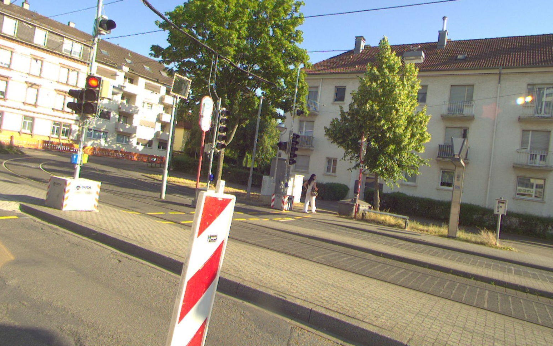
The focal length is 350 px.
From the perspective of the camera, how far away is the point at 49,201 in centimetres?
768

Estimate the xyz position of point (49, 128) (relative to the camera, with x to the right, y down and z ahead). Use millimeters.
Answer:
(-27595, -5199, 44747)

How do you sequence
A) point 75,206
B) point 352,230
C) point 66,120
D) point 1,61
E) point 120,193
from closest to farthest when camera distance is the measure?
point 75,206 < point 352,230 < point 120,193 < point 1,61 < point 66,120

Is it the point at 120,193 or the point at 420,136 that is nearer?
the point at 120,193

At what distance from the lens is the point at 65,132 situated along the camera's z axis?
4631 centimetres

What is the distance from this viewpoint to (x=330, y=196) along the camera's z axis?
82.3 feet

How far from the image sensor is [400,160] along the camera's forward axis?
14.5 meters

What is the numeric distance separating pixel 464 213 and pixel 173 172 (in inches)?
952

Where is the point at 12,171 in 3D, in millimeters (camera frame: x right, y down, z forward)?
(-11283, -80, 15830)

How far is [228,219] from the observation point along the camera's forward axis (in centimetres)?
1057

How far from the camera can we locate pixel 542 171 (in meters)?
21.0

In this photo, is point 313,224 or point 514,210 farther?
point 514,210

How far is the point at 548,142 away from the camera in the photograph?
21016 mm

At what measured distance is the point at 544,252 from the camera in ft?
43.7

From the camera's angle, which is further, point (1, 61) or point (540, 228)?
point (1, 61)

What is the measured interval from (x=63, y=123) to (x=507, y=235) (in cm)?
4881

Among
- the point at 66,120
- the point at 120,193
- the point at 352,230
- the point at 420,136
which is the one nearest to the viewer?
the point at 352,230

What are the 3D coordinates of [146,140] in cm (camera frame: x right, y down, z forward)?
(-1977, -486, 5521)

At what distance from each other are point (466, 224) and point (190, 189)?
1548 centimetres

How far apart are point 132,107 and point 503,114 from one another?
46485 mm

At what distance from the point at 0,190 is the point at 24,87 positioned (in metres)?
41.3

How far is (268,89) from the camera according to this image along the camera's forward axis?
19447mm

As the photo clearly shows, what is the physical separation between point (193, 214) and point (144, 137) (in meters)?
47.9
